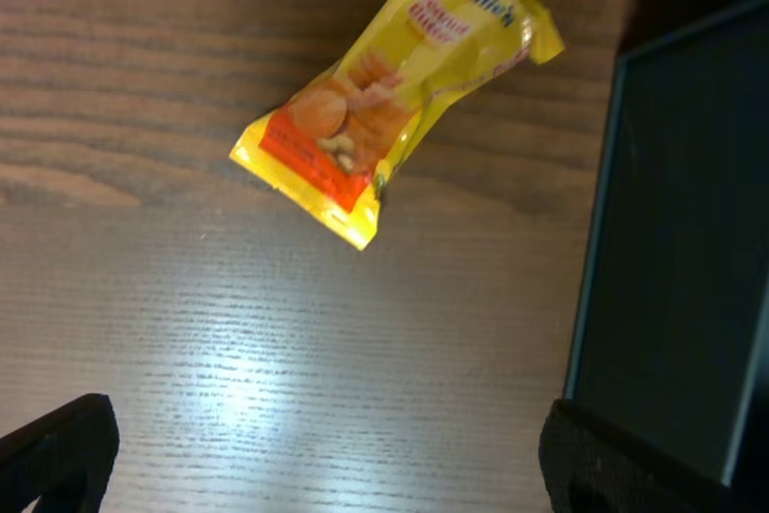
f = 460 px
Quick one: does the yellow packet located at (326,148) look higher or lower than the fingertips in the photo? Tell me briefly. The yellow packet located at (326,148) is higher in the photo.
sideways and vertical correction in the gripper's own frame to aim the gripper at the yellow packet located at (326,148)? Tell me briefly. The gripper should go 0.1 cm right and 3.4 cm up.
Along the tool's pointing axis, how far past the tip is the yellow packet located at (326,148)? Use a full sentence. For the fingertips to be even with the yellow packet located at (326,148), the arm must advance 9.7 cm.
